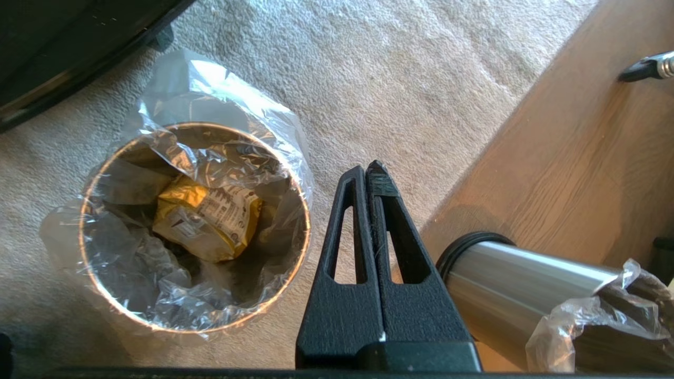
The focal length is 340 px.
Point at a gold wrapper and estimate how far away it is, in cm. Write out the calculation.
Location: (207, 217)
Edges: (156, 210), (255, 230)
Size in the image = √((255 - 156)² + (230 - 210)²) = 101 px
True size ≈ 13.5 cm
Depth = focal length × true size / size in the image = 340 × 13.5 / 101 = 45.4 cm
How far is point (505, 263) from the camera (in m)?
0.589
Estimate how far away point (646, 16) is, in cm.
82.2
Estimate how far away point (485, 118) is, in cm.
71.9
